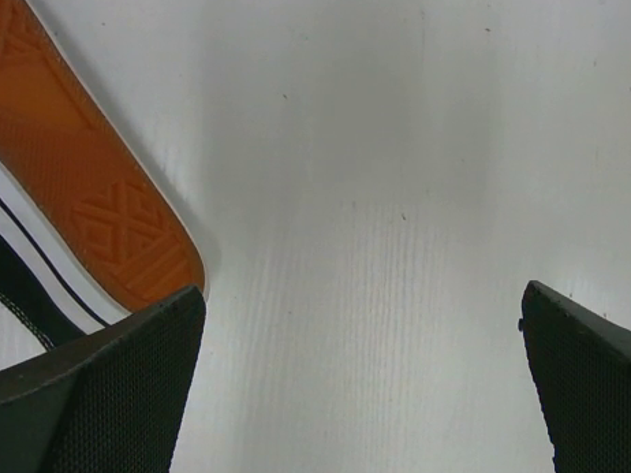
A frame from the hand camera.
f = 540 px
(1) Estimate the real-world distance between the point at column 399, row 375 and the black sneaker at pixel column 43, row 130.
Solution: 213 mm
(2) Estimate the real-world distance between the point at column 318, row 110 and the point at column 215, row 130.
Solution: 53 mm
(3) Estimate the real-world distance between the point at column 111, row 250 and the point at column 221, row 417.
Solution: 120 mm
(4) Estimate the real-world distance between the point at column 145, row 454 and the point at column 462, row 192.
Solution: 225 mm
(5) Between the point at column 399, row 375 and the black sneaker at pixel column 43, row 130, which is nearer the lens?
Solution: The black sneaker at pixel column 43, row 130
(6) Distance of the point at column 111, row 250 from the lens?
Solution: 218 mm
(7) What's farther from the viewpoint: the point at column 145, row 454 or the point at column 462, row 192?
Solution: The point at column 462, row 192
(8) How far into the scene is the point at column 215, row 130, counting from the camera?
Solution: 270 mm
